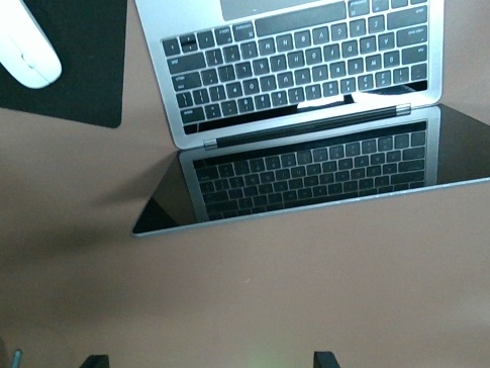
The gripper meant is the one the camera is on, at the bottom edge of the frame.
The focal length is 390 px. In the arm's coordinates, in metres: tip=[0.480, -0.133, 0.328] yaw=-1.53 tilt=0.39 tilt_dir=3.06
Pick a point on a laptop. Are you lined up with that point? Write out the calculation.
Laptop: at (273, 62)
Spot straight below the gripper: (232, 204)
Error right in the image ≈ 0.037 m
Error up in the image ≈ 0.088 m
Image right, in the arm's axes = (cos(yaw), sin(yaw)) = (cos(-1.53), sin(-1.53)) = (0.041, -0.999)
Image up, in the arm's axes = (-sin(yaw), cos(yaw)) = (0.999, 0.041)
Move = error right × image right + error up × image up = 0.037 × (0.041, -0.999) + 0.088 × (0.999, 0.041) = (0.089, -0.033) m
Target = tip + move = (0.480, -0.133) + (0.089, -0.033) = (0.569, -0.166) m
Distance to move = √(0.089² + (-0.033)²) = 0.095 m
Lined up (within 0.02 m)? 0.095 ≥ 0.02, so no
